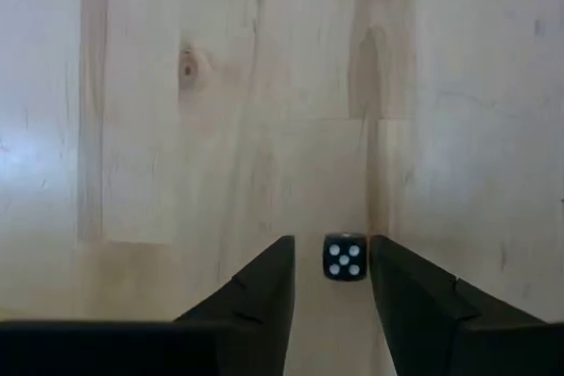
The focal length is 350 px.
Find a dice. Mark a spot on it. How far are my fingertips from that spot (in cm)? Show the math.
Where the fingertips would meet: at (334, 247), depth: about 11.0 cm
Dice: at (345, 255), depth: about 10.6 cm
Ahead = object depth - fingertip depth = 10.6 - 11.0 = -0.4 cm
Right of the fingertips: about 0.3 cm
Down from the fingertips: about 0.2 cm
Total distance = sqrt(ahead^2 + right^2 + down^2) = sqrt((-0.4)^2 + 0.3^2 + 0.2^2) = 0.5 cm
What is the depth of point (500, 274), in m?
0.111
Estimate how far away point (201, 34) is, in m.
0.130
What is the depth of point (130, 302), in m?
0.134
